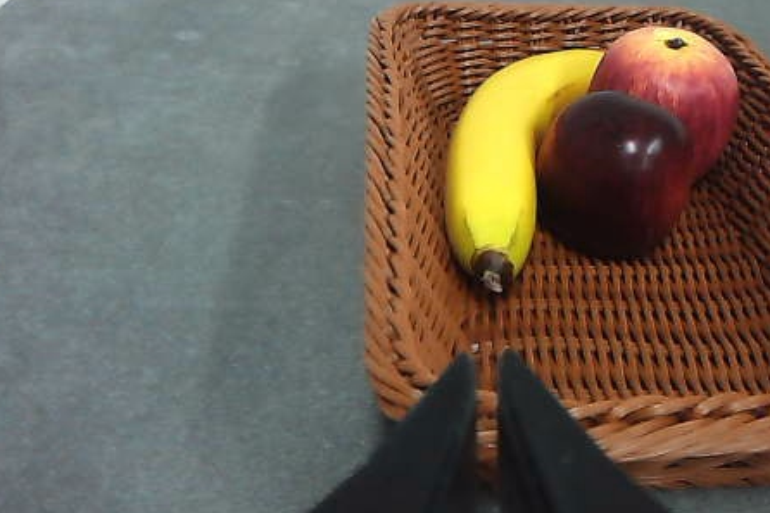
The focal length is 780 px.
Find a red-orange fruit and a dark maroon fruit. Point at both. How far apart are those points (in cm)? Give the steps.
Red-orange fruit: pixel (679, 85), depth ~ 33.6 cm
Dark maroon fruit: pixel (613, 175), depth ~ 29.7 cm
Difference in the image plane ~ 5.2 cm
Depth difference = 33.6 - 29.7 = 3.9 cm
Distance = sqrt(difference in the image plane**2 + depth difference**2) = sqrt(5.2**2 + 3.9**2) = 6.5 cm
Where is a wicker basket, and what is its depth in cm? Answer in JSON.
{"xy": [441, 342], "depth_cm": 25.2}
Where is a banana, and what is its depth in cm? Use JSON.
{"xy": [503, 163], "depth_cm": 30.9}
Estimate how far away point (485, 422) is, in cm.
18.9
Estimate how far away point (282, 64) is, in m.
0.487
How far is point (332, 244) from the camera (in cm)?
33.9
